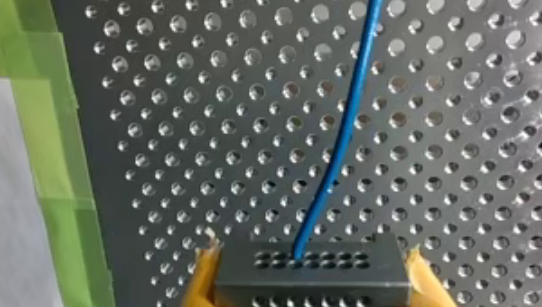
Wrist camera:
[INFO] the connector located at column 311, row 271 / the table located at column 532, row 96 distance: 230 millimeters
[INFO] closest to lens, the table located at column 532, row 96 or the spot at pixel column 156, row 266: the table located at column 532, row 96
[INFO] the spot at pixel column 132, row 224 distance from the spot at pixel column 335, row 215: 137 millimeters
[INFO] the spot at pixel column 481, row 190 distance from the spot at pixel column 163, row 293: 228 millimeters
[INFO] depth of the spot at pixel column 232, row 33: 311 millimeters
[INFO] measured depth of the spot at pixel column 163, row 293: 387 millimeters
